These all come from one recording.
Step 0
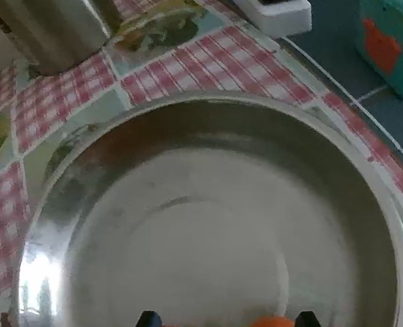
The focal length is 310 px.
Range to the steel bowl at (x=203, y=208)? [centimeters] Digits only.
18.8
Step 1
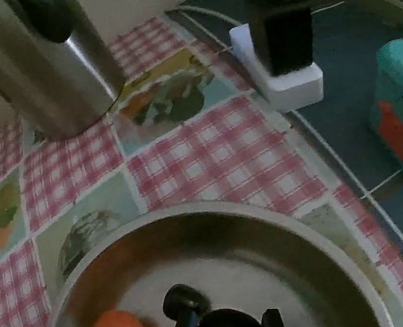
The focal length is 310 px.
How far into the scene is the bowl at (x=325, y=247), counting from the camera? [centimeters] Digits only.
15.0
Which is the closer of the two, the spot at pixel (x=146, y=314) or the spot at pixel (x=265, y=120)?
spot at pixel (x=146, y=314)
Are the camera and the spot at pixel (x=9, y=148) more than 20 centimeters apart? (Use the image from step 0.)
yes
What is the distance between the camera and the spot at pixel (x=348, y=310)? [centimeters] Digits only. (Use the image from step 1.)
13.8
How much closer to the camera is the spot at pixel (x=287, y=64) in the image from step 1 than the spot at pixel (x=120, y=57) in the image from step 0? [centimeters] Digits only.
6.6
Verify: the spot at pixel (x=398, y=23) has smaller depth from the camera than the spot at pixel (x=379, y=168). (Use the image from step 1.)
no
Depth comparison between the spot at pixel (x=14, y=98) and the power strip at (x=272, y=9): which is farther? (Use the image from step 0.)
spot at pixel (x=14, y=98)
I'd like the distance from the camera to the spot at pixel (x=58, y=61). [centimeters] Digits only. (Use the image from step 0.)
30.9
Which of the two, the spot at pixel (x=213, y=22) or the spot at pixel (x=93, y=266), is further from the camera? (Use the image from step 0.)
spot at pixel (x=213, y=22)
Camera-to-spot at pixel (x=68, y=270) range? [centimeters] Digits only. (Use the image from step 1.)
23.0
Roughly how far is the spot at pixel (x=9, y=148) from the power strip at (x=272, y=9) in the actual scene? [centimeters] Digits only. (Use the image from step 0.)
28.5
